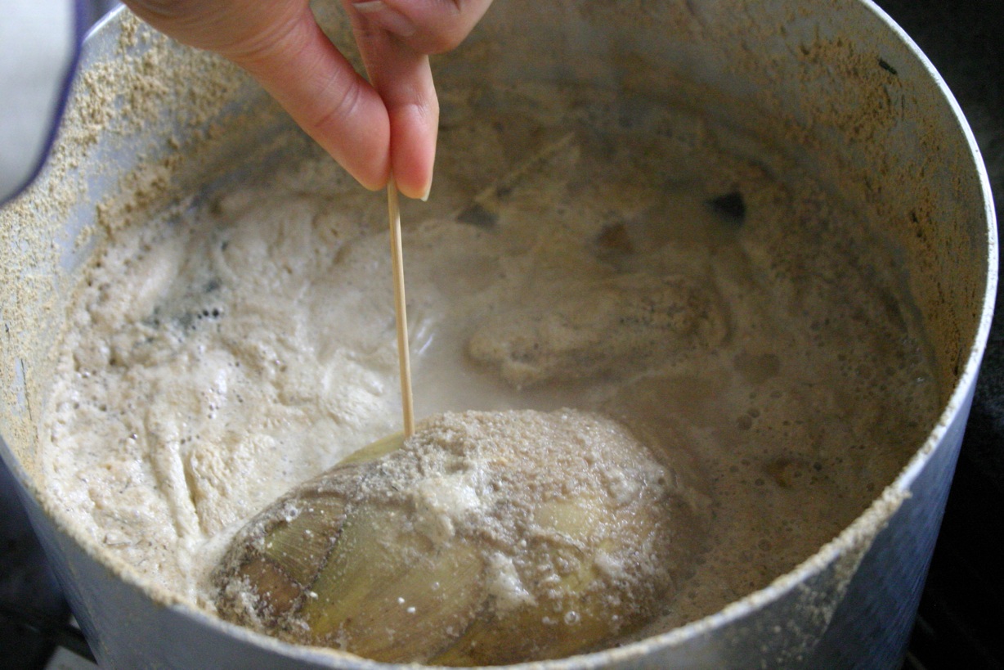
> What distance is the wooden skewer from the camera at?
38.5 centimeters
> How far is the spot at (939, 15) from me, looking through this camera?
45.4 centimeters
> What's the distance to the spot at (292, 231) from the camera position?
47.9 centimeters
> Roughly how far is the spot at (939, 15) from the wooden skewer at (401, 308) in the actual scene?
20.3 centimeters
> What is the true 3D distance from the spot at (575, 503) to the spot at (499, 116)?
18.8 centimeters
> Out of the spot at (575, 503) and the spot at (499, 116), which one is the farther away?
the spot at (499, 116)
